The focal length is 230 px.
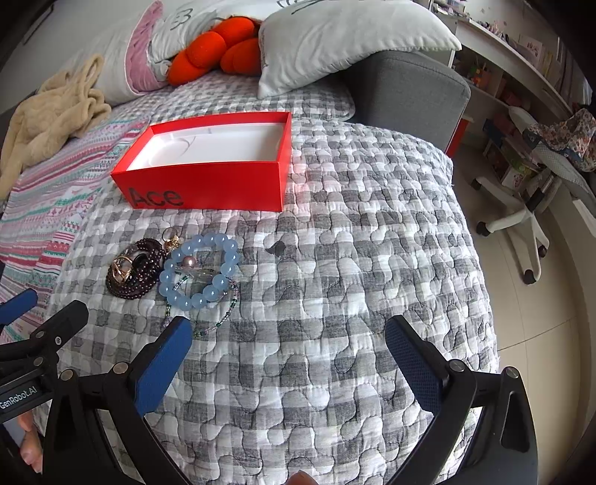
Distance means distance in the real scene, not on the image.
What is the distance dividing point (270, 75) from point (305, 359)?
17.96 inches

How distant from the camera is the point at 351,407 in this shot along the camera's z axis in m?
0.122

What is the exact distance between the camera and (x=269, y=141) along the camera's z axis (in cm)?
20.6

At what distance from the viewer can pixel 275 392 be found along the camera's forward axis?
129 millimetres

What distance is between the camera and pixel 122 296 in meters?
0.159

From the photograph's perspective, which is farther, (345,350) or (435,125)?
(435,125)

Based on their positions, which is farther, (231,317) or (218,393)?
(231,317)

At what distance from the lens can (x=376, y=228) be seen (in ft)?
0.662

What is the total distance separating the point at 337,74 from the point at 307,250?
57.3 centimetres

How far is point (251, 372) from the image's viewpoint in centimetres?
13.7

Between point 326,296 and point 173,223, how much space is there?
0.164m

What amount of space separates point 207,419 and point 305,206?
0.647ft

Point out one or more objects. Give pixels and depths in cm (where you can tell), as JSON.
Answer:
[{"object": "pale blue bead bracelet", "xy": [227, 267]}, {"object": "orange cushion", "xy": [220, 52]}, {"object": "dark red bead string", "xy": [147, 267]}, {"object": "thin beaded strand", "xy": [227, 315]}, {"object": "open red box", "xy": [209, 183], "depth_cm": 18.3}, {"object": "white swivel chair", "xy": [522, 220]}]

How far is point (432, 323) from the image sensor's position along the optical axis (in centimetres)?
15.3

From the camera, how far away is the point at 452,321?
151mm

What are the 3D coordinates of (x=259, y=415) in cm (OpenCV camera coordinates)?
(-2.1, 10.6, 12.0)

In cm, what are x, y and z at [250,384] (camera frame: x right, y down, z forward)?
(-2.7, 8.8, 13.2)

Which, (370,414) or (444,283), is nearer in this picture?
(370,414)
